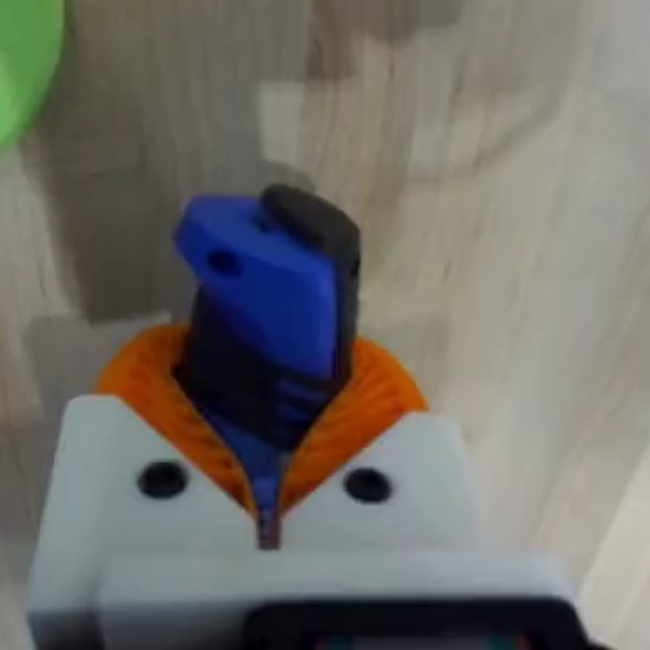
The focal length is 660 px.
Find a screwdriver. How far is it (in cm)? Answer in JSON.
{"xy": [266, 309], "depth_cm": 16.3}
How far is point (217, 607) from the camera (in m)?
0.108
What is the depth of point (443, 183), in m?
0.212
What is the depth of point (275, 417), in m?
0.170
